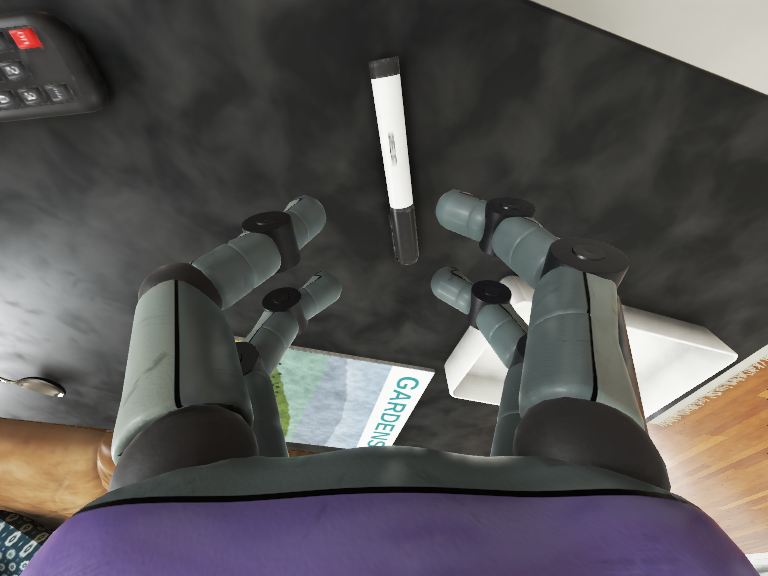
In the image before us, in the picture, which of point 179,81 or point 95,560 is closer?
point 95,560

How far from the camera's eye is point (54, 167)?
0.699ft

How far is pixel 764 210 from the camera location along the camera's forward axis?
0.237 m

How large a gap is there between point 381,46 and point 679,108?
194 millimetres

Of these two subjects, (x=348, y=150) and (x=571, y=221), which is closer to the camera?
(x=348, y=150)

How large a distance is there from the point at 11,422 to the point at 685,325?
1.023m

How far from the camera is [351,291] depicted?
0.283 metres

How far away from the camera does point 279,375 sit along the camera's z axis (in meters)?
0.350

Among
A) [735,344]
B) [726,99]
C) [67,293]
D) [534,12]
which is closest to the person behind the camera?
[534,12]

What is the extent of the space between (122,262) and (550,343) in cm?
33.1

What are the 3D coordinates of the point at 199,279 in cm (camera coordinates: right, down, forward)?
(-4.7, -0.2, 7.8)

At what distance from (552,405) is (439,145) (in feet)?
0.649

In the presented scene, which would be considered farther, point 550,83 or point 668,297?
point 668,297

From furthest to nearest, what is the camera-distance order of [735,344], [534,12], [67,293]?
[735,344] > [67,293] > [534,12]

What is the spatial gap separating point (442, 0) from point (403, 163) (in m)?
0.083

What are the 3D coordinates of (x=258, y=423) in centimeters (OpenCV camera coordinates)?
(-3.4, 3.7, 8.3)

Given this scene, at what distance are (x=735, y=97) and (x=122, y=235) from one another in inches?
17.52

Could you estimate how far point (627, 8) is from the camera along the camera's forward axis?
470 mm

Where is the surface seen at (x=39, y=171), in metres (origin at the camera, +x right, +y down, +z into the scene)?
(-0.245, -0.083, 0.215)

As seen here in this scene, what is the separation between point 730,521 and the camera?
205.9cm

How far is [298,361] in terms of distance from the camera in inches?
13.20

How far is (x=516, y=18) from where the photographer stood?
0.547 ft

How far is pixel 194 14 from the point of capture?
6.49 inches
